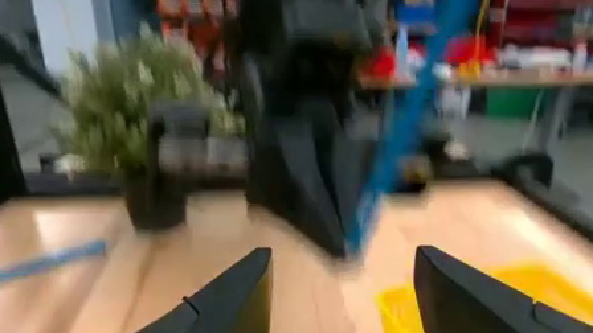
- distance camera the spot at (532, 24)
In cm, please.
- Roughly 408 centimeters.
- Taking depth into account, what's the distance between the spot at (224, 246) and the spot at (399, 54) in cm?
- Roughly 207 centimeters.
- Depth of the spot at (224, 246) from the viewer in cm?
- Roughly 48 centimeters.
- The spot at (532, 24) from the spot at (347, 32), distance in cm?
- Roughly 462 centimeters.
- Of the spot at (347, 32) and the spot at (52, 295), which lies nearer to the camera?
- The spot at (347, 32).
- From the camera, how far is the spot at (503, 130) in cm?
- Roughly 384 centimeters.
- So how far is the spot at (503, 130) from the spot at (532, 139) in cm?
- Roughly 51 centimeters.
